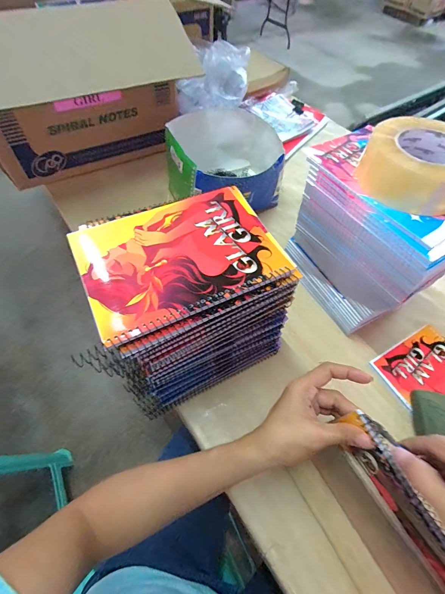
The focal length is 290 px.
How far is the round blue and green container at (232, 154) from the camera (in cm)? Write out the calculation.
Edges: (167, 160), (284, 160)
Actual size ≈ 25.1 cm
Size in the image = 284 − 167 = 117 px
Depth = focal length × actual size ÷ size in the image = 290 × 25.1 ÷ 117 = 62.2 cm
